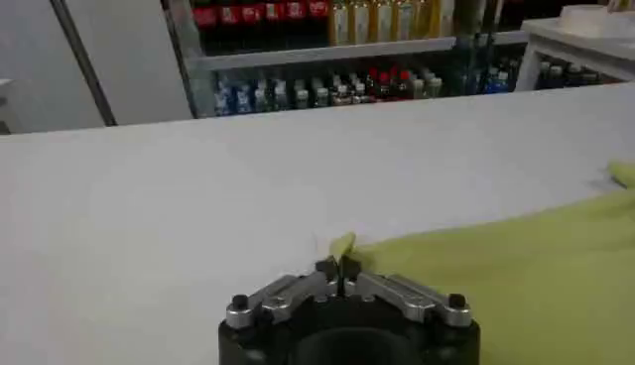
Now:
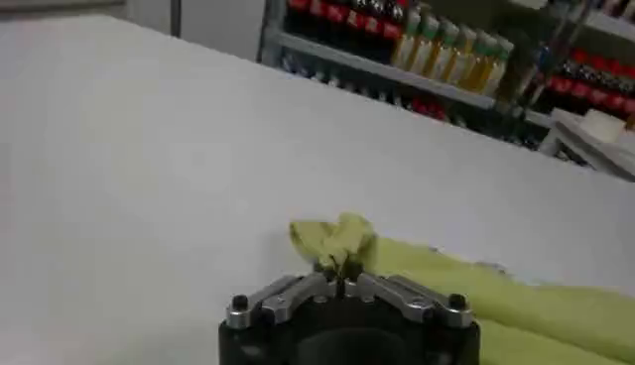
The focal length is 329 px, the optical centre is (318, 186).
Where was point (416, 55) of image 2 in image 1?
[354, 22]
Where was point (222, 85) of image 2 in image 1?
[130, 181]
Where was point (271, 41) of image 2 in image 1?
[197, 70]
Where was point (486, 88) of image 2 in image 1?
[442, 28]
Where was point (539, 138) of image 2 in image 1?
[515, 58]
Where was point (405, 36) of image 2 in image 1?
[335, 7]
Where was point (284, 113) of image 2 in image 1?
[222, 189]
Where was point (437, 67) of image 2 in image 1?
[381, 27]
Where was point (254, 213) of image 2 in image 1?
out of view
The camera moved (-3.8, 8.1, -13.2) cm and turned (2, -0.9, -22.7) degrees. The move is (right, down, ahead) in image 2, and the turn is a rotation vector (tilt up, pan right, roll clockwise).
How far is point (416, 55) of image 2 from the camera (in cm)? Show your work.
In image 1: (354, 22)
Lens distortion: small
Without the rotation = (354, 22) rotated by (-2, 0.9, 22.7) degrees = (416, 62)
Parallax in y = 62 - 55 = 7 px, too small to triangulate
Estimated depth: about 123.4 cm
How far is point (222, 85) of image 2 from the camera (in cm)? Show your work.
In image 1: (130, 181)
Lens distortion: small
Without the rotation = (130, 181) rotated by (-2, 0.9, 22.7) degrees = (151, 122)
Parallax in x = 151 - 222 = -71 px
Pixels from centre = 151 - 318 = -167 px
Depth = (focal length * move right - pixels from centre * move ahead) / parallax = (329 * (-3.8) - (-167) * (-13.2)) / (-71) = (-1250.2 - 2204.4) / (-71) = -3454.6 / (-71) = 48.7 cm
